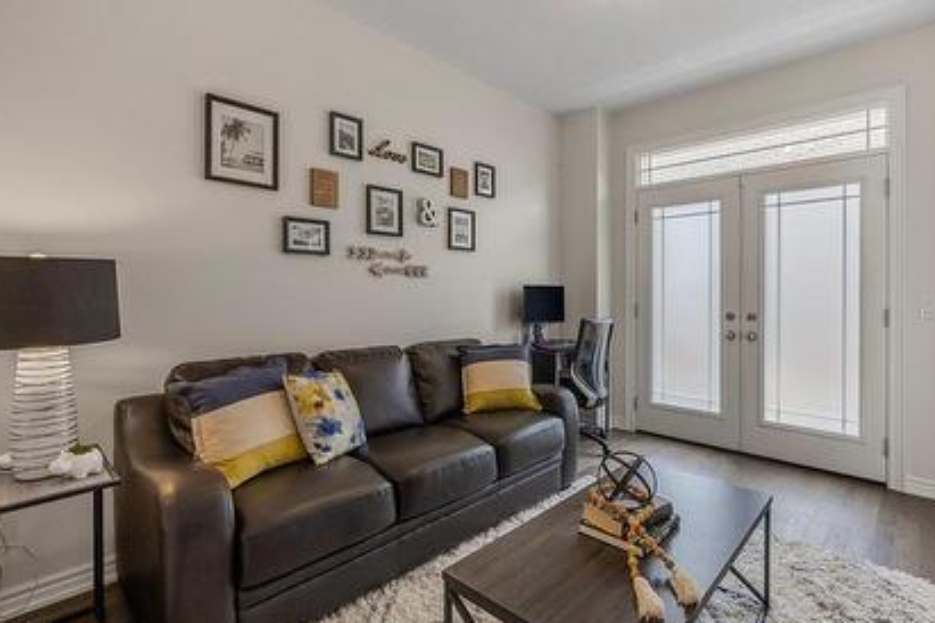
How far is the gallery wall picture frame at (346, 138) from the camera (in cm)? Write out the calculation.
Edges: (346, 113), (346, 159)
Physical span ~ 26.1 cm
Span in the image = 159 - 113 = 46 px
Focal length ~ 480 px
Distance from the camera = focal length * physical span / span in the image = 480 * 26.1 / 46 = 272.3 cm
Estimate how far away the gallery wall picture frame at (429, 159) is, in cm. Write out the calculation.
Edges: (427, 143), (427, 175)
Physical span ~ 21.5 cm
Span in the image = 175 - 143 = 32 px
Distance from the camera = focal length * physical span / span in the image = 480 * 21.5 / 32 = 322.5 cm
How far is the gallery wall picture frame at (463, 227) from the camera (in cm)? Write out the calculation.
Edges: (461, 208), (461, 251)
Physical span ~ 31.2 cm
Span in the image = 251 - 208 = 43 px
Distance from the camera = focal length * physical span / span in the image = 480 * 31.2 / 43 = 348.3 cm
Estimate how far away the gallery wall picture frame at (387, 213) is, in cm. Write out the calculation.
Edges: (384, 186), (384, 236)
Physical span ~ 30.8 cm
Span in the image = 236 - 186 = 50 px
Distance from the camera = focal length * physical span / span in the image = 480 * 30.8 / 50 = 295.7 cm
